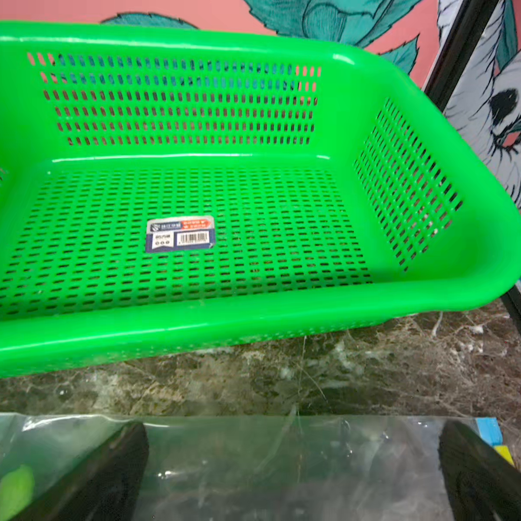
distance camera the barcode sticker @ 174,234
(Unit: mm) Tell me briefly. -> Looks like 243 millimeters.
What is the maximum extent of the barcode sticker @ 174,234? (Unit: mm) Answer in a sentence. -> It's 54 millimeters long.
